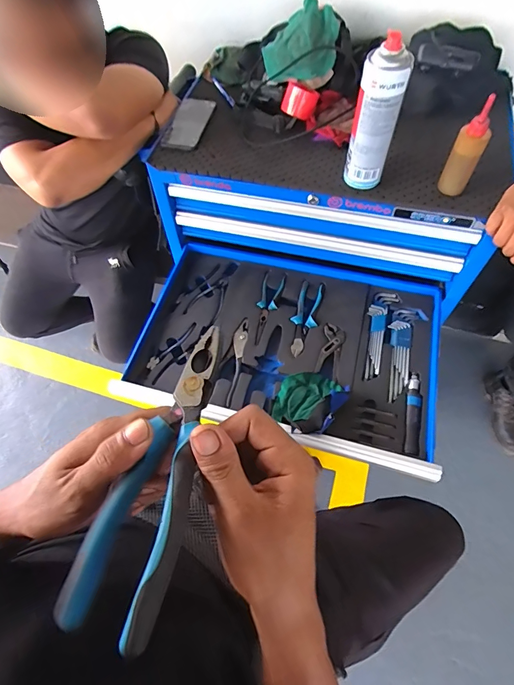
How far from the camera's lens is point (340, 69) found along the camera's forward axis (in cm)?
82.2

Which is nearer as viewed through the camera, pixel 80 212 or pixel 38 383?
pixel 80 212

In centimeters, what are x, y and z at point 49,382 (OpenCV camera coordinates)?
(-83.2, 16.0, 153.6)

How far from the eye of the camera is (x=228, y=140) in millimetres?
775

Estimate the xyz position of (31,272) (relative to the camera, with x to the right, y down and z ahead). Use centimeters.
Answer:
(-71.1, -22.1, 120.2)

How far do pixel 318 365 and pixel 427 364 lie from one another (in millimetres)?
215

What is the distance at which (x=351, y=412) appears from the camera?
0.745 metres

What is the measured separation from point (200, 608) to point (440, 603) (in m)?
1.099

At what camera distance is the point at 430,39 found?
77.3 centimetres

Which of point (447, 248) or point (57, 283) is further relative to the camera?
point (57, 283)

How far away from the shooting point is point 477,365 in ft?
5.185

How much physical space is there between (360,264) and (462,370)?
99.0cm

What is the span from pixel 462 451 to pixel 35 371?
169.3 cm

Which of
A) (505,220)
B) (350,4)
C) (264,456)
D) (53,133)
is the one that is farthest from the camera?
(350,4)

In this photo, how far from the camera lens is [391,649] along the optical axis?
1.109 metres

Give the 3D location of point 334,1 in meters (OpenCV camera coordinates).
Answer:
(0.181, -0.806, 0.917)

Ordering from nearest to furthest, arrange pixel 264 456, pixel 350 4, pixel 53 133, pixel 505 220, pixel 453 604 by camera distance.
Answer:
1. pixel 264 456
2. pixel 505 220
3. pixel 53 133
4. pixel 350 4
5. pixel 453 604

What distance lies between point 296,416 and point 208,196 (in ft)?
1.541

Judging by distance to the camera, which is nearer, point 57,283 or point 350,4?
point 350,4

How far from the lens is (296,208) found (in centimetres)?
77.8

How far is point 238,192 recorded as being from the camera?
30.03 inches

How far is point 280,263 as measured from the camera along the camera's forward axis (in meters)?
0.927

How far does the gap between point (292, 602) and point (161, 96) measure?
898mm
